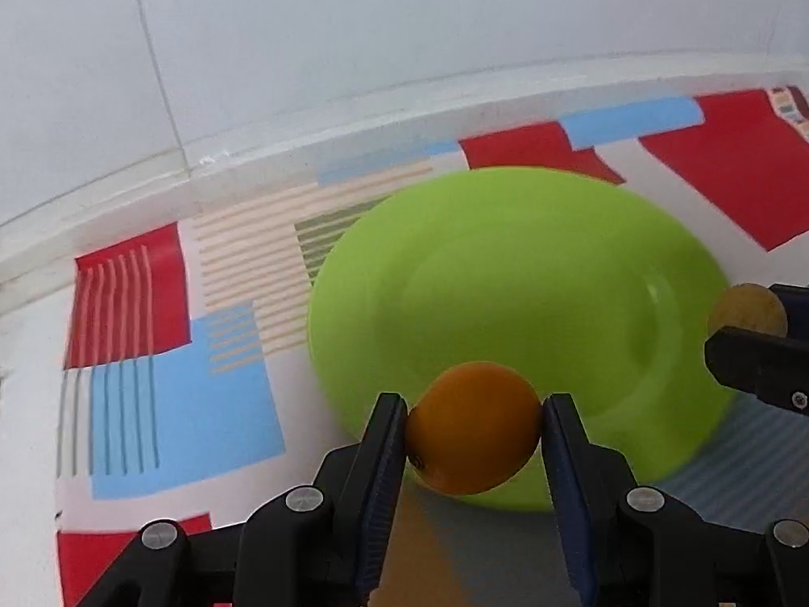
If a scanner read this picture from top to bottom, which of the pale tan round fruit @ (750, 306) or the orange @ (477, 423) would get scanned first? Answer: The pale tan round fruit
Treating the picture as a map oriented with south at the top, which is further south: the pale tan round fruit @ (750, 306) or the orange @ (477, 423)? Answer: The pale tan round fruit
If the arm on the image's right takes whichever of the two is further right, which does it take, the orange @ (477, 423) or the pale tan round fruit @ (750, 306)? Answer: The pale tan round fruit
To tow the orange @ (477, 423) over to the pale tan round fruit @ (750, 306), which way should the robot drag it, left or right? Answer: Right
